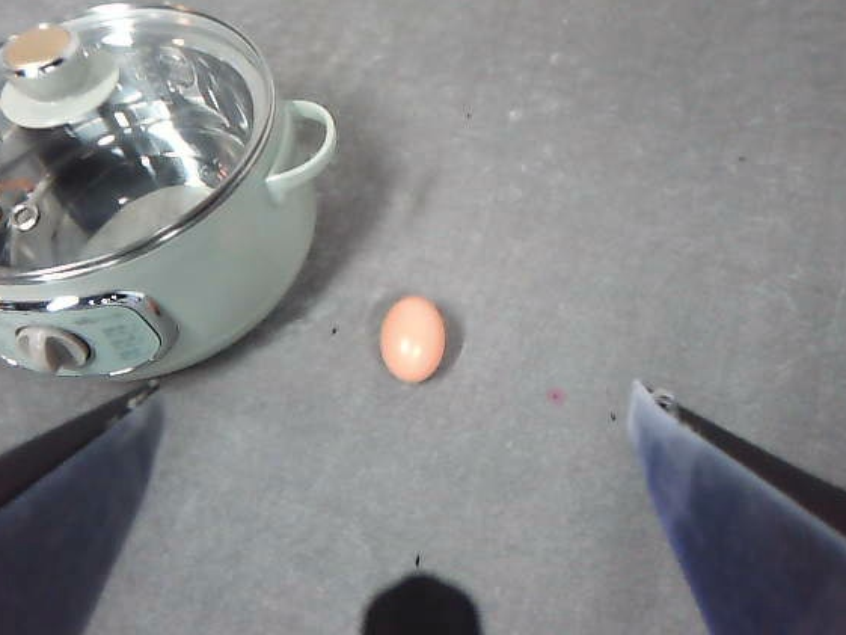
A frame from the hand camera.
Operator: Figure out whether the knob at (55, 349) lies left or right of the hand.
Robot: I'm going with left.
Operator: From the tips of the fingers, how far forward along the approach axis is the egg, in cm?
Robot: 27.6 cm along the approach axis.
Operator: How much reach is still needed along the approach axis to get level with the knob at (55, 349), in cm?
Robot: Approximately 23.0 cm.
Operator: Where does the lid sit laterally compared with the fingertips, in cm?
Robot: Should be 23.9 cm to the left.
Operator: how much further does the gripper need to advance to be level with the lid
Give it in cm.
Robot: 37.3 cm or so.
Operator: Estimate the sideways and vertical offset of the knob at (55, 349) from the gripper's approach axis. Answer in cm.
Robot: Move 20.2 cm to the left and 10.9 cm down.
